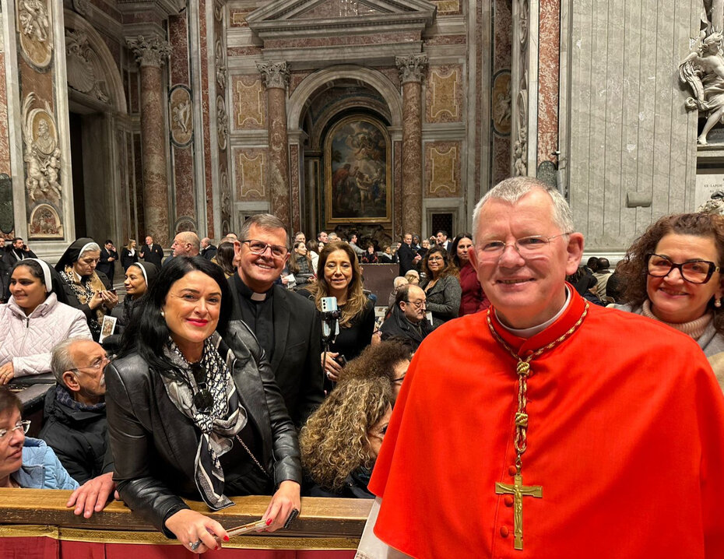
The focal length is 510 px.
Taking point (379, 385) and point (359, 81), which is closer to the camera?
point (379, 385)

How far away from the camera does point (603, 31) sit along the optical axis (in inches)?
299

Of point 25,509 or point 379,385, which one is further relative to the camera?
point 379,385

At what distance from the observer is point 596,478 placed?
4.01ft

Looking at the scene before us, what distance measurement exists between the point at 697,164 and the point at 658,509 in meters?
8.18

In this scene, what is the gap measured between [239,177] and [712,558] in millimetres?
17780

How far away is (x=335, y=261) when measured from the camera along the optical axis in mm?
3545

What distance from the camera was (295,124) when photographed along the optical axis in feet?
57.6

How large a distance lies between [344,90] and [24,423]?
19383mm

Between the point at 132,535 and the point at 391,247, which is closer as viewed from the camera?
the point at 132,535

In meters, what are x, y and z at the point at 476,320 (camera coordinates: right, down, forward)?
(0.34, 0.12, 1.52)

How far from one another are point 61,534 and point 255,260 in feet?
4.48

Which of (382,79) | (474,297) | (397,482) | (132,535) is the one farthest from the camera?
(382,79)

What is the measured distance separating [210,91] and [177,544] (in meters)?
16.1

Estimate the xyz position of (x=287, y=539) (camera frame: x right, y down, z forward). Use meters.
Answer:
(-0.26, 0.89, 1.75)

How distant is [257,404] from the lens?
1.90m

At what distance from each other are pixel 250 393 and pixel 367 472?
0.60 metres

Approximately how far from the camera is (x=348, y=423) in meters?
2.12

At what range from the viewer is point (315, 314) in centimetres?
281

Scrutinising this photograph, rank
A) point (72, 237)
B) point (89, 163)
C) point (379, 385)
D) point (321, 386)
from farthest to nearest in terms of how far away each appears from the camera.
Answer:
1. point (89, 163)
2. point (72, 237)
3. point (321, 386)
4. point (379, 385)

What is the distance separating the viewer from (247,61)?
1728 cm

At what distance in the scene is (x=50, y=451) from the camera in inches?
89.0

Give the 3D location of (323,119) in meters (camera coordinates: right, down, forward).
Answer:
(-1.54, -6.39, 20.31)
